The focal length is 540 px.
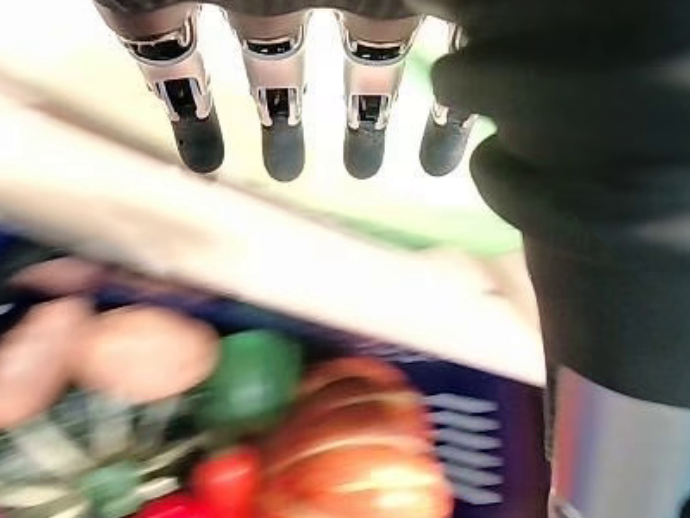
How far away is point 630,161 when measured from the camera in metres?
0.05

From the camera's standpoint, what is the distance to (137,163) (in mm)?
189

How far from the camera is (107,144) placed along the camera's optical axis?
18.6 centimetres

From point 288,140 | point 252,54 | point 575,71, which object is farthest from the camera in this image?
point 288,140

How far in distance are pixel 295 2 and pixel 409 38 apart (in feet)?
0.15

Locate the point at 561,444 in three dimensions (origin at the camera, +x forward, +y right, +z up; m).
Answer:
(0.069, 0.028, -0.024)

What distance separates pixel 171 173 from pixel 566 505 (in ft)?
0.55

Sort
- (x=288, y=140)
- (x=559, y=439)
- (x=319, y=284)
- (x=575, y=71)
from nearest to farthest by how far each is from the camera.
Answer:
(x=575, y=71), (x=559, y=439), (x=288, y=140), (x=319, y=284)

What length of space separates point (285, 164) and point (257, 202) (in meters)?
0.05

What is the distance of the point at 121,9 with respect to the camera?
93 mm

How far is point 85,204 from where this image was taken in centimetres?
16.8

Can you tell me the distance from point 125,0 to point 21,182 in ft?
0.30

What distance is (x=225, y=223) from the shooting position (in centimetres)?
19.8

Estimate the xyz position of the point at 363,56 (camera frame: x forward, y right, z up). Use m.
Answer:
(0.132, 0.004, 0.048)

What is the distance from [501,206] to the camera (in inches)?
2.46

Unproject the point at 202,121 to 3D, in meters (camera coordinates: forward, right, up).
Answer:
(0.148, -0.039, 0.037)

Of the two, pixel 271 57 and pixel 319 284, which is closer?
pixel 271 57

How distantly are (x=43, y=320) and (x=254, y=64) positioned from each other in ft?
1.01

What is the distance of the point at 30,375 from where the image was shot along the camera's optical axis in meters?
0.36

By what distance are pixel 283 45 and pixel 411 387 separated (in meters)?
0.36

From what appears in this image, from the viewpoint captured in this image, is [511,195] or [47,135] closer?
[511,195]

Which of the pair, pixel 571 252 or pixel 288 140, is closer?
pixel 571 252

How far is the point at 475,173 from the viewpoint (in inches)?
2.66
